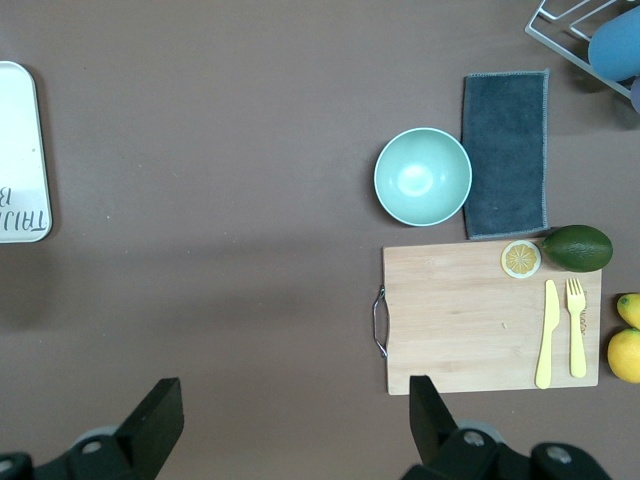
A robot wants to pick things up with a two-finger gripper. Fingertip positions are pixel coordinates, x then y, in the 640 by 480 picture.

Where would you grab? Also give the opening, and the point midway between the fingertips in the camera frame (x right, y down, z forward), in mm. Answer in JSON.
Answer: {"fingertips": [[563, 276], [580, 217]], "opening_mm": 87, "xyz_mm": [354, 8, 544]}

